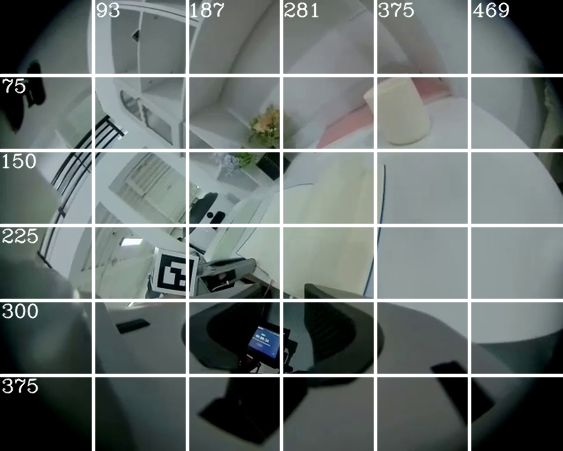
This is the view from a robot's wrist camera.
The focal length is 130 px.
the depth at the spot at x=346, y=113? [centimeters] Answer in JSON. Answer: {"result_cm": 38.7}
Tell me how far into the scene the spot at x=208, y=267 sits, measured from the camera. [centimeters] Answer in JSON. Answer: {"result_cm": 22.9}
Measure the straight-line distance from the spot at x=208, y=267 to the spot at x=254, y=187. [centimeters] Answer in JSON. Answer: {"result_cm": 69.9}
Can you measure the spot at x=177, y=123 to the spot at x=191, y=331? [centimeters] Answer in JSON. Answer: {"result_cm": 73.8}
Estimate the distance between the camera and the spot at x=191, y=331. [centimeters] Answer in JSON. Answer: {"result_cm": 4.2}
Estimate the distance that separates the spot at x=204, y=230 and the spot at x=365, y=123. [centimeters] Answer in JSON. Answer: {"result_cm": 119.3}
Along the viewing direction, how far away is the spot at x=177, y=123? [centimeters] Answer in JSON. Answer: {"result_cm": 41.4}
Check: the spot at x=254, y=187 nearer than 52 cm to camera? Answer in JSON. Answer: {"result": false}
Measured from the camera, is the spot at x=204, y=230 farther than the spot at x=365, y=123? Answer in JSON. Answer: {"result": true}
